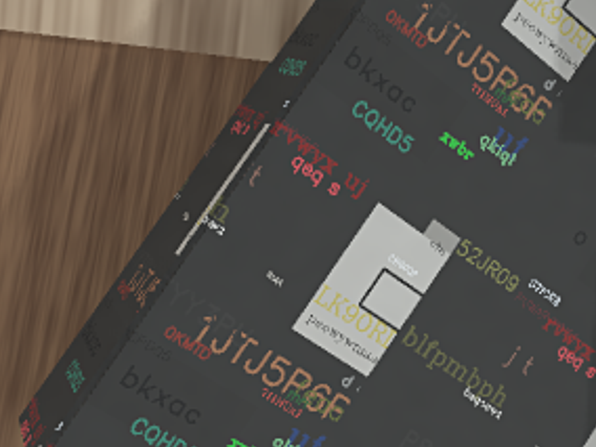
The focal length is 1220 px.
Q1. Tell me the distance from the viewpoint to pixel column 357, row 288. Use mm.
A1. 198 mm.

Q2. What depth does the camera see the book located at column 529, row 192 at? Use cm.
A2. The camera is 20.4 cm from the book located at column 529, row 192.

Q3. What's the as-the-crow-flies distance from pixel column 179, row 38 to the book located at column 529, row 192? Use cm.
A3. Looks like 6.4 cm.

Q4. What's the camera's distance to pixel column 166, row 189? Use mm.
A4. About 211 mm from the camera.

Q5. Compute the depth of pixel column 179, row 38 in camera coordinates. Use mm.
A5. Its depth is about 206 mm.

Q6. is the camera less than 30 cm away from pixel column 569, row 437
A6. yes

